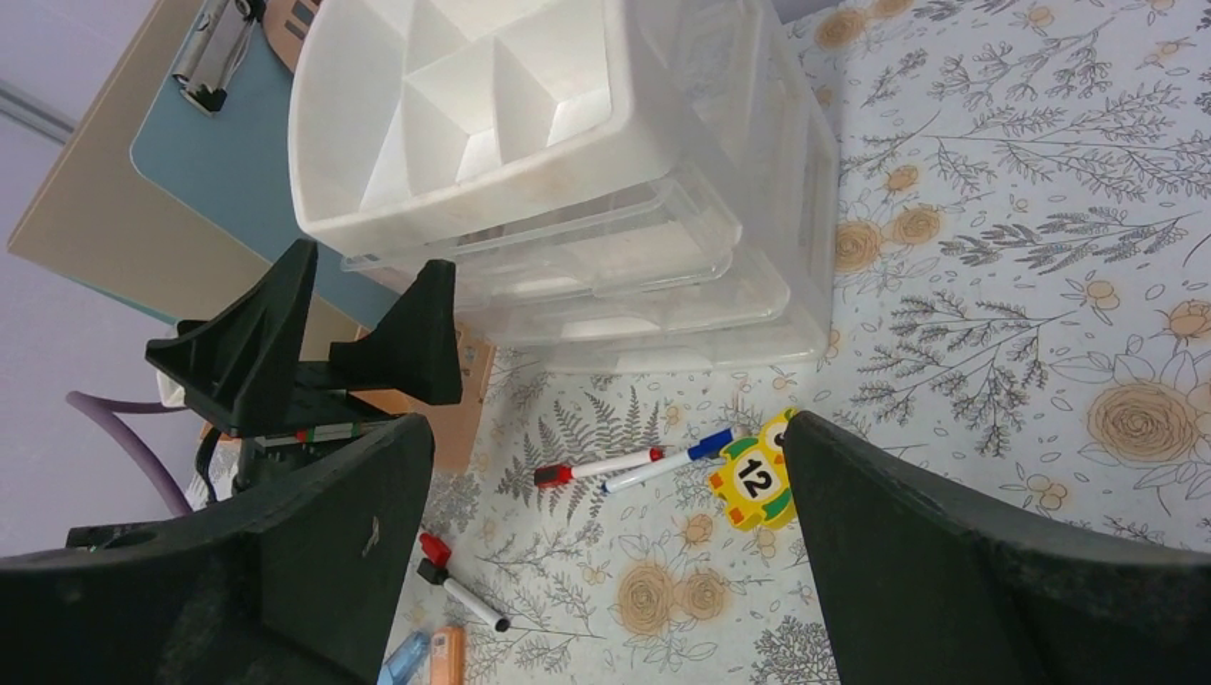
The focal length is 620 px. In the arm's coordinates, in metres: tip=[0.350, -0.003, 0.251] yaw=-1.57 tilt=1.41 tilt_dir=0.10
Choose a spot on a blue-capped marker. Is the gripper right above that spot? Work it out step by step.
Blue-capped marker: at (713, 443)
Spot straight below the gripper: (869, 568)
Gap right in the image ~ -0.078 m
Gap up in the image ~ 0.083 m
Image right, in the arm's axes = (cos(yaw), sin(yaw)) = (cos(-1.57), sin(-1.57)) = (0.001, -1.000)
Image up, in the arm's axes = (-sin(yaw), cos(yaw)) = (1.000, 0.001)
Move = gap right * image right + gap up * image up = -0.078 * (0.001, -1.000) + 0.083 * (1.000, 0.001) = (0.083, 0.078) m
Target = tip + move = (0.350, -0.003) + (0.083, 0.078) = (0.433, 0.075) m
Distance to move = sqrt(0.083**2 + 0.078**2) = 0.114 m
Lined up (within 0.02 m)? 0.114 >= 0.02, so no
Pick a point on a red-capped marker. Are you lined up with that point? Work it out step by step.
Red-capped marker: at (557, 474)
Spot straight below the gripper: (869, 568)
Gap right in the image ~ -0.204 m
Gap up in the image ~ 0.085 m
Image right, in the arm's axes = (cos(yaw), sin(yaw)) = (cos(-1.57), sin(-1.57)) = (0.001, -1.000)
Image up, in the arm's axes = (-sin(yaw), cos(yaw)) = (1.000, 0.001)
Move = gap right * image right + gap up * image up = -0.204 * (0.001, -1.000) + 0.085 * (1.000, 0.001) = (0.085, 0.204) m
Target = tip + move = (0.350, -0.003) + (0.085, 0.204) = (0.435, 0.201) m
Distance to move = sqrt(0.085**2 + 0.204**2) = 0.221 m
Lined up (within 0.02 m)? 0.221 >= 0.02, so no
